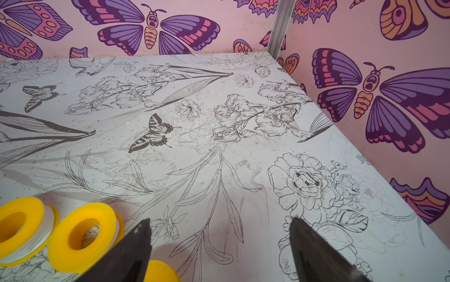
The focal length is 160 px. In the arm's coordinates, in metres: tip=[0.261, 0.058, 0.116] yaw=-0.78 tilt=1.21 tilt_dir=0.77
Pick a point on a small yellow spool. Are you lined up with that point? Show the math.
Small yellow spool: at (160, 272)
Spot straight below the gripper: (216, 259)
Error right in the picture ≈ -0.052 m
Error up in the picture ≈ -0.013 m
Picture right, in the arm's axes = (cos(yaw), sin(yaw)) = (cos(-0.78), sin(-0.78)) = (0.711, -0.703)
Picture up, in the arm's axes = (-sin(yaw), cos(yaw)) = (0.703, 0.711)
Move = error right × picture right + error up × picture up = -0.052 × (0.711, -0.703) + (-0.013) × (0.703, 0.711) = (-0.046, 0.027) m
Goal = tip + move = (0.261, 0.058) + (-0.046, 0.027) = (0.215, 0.085) m
Length of the move = √((-0.046)² + 0.027²) = 0.053 m
Lined up (within 0.02 m)? 0.053 ≥ 0.02, so no
